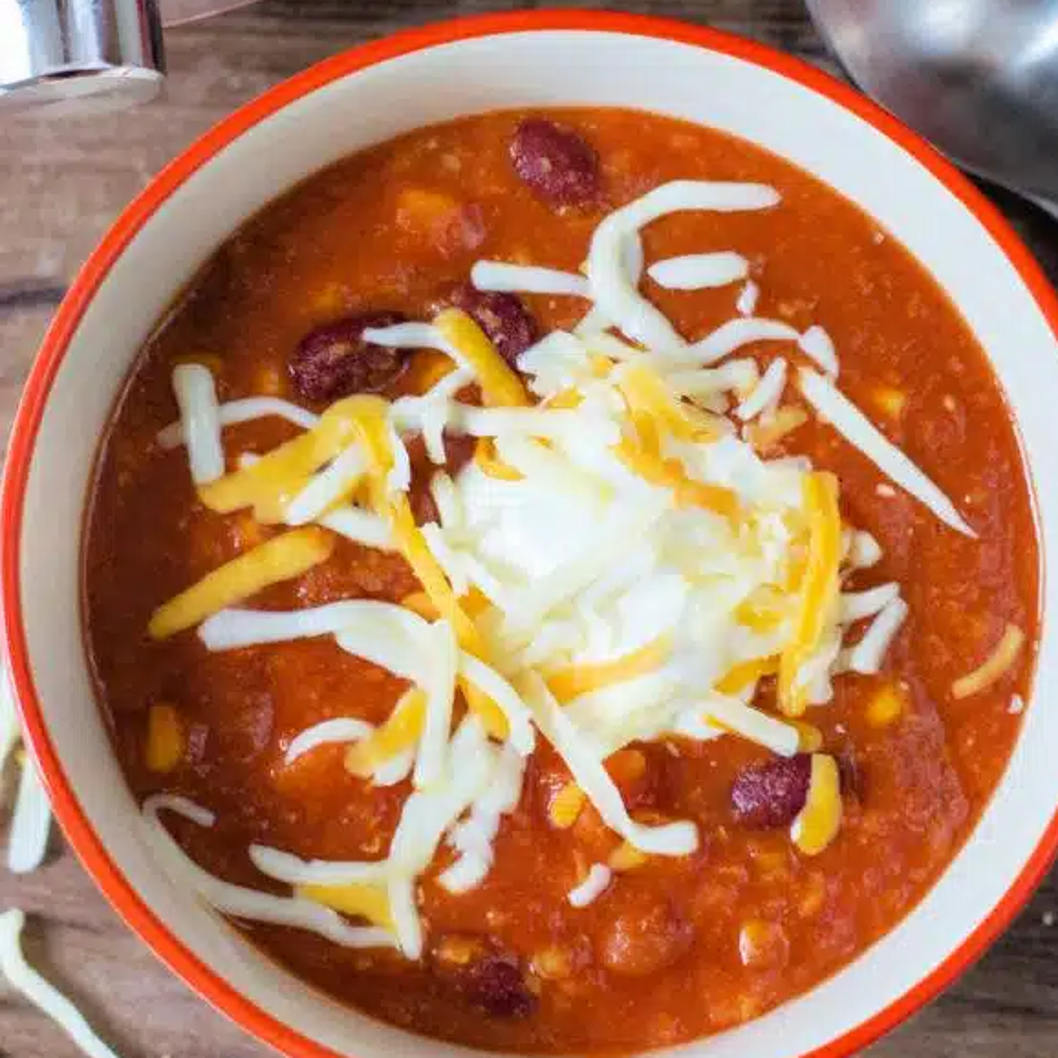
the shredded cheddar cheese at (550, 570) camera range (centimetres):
40.8
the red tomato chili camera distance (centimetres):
41.5
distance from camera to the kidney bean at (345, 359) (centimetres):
41.2
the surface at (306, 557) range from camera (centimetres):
41.0
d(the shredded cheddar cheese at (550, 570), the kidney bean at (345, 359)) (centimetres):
3.8
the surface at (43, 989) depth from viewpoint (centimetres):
43.6
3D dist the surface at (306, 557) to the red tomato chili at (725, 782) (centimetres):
6.2
